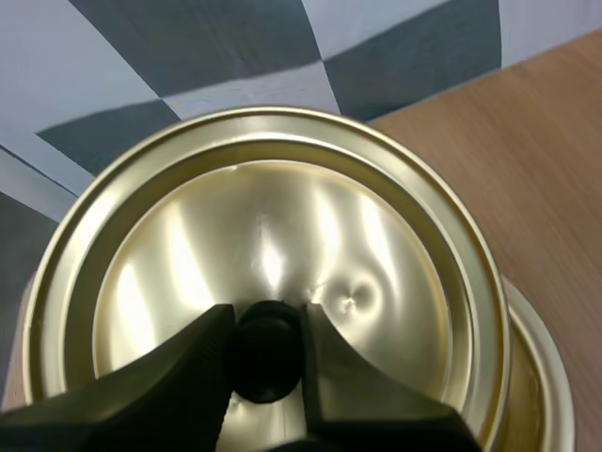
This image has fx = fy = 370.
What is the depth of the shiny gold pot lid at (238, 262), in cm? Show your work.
Physical size ~ 17.0 cm
Endpoints: (51, 243), (502, 289)
Apparent size = sqrt((502 - 51)**2 + (289 - 243)**2) = 453 px
Depth = focal length * physical size / apparent size = 370 * 17.0 / 453 = 13.9 cm
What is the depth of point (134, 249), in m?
0.148
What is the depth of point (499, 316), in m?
0.135
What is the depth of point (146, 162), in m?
0.145
